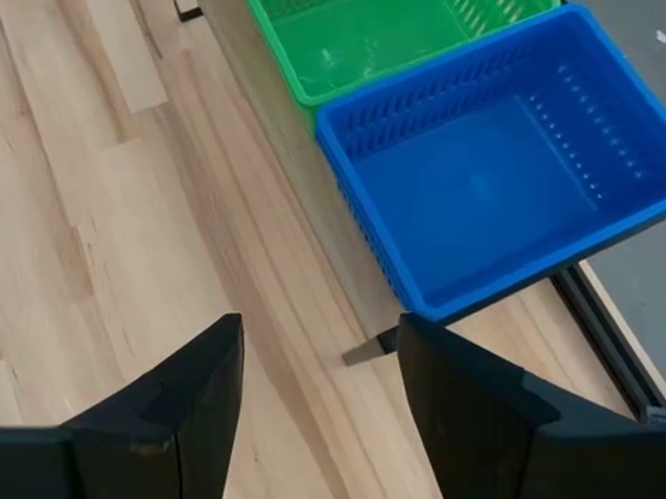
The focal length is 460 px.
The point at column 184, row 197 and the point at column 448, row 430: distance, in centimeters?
39.6
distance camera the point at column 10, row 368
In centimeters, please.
37.7
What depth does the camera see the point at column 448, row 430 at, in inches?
3.3
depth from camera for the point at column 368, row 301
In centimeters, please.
27.3
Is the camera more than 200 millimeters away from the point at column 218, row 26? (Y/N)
Y
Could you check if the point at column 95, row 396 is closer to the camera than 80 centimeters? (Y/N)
Y
